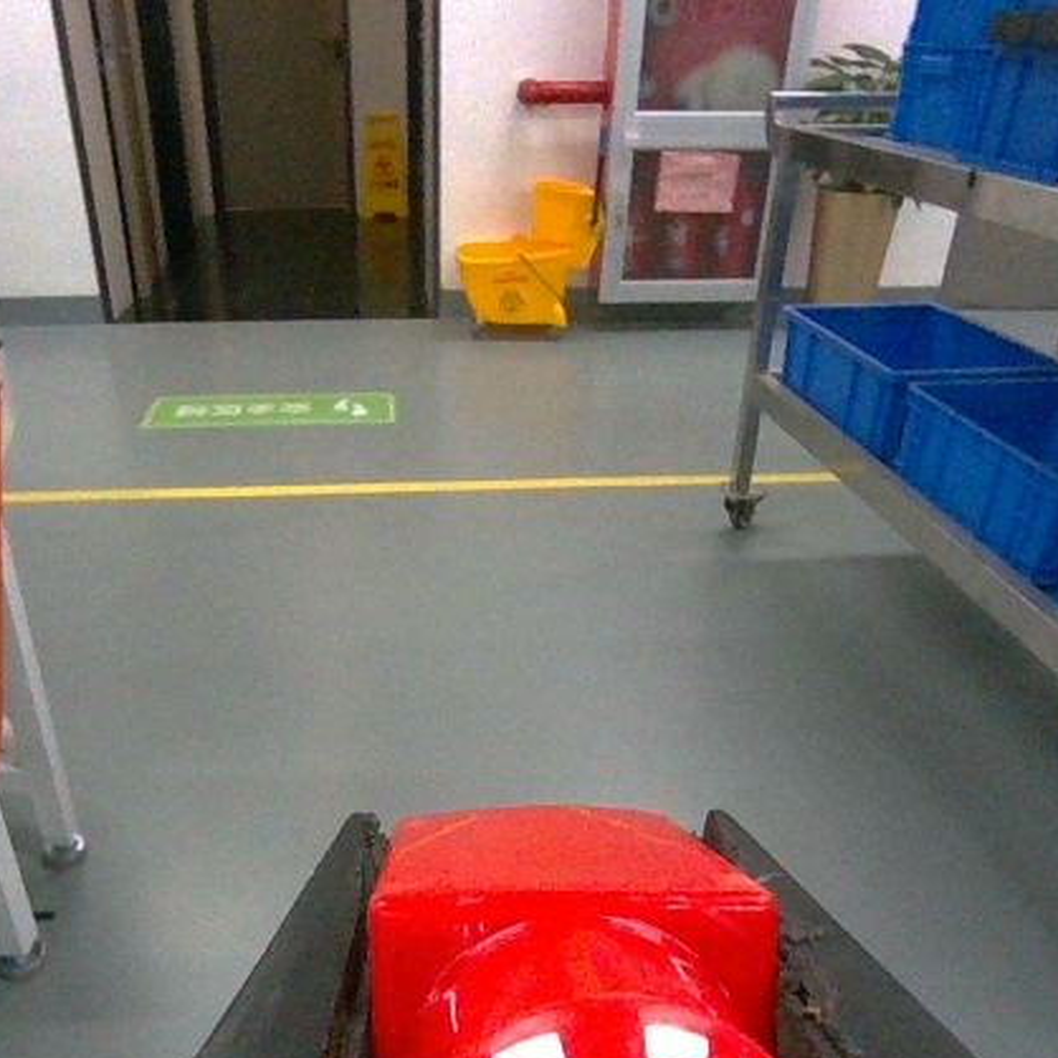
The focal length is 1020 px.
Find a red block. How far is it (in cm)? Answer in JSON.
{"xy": [573, 960], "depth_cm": 7.2}
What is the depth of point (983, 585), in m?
1.495
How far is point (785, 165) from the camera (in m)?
2.059
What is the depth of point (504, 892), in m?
0.078
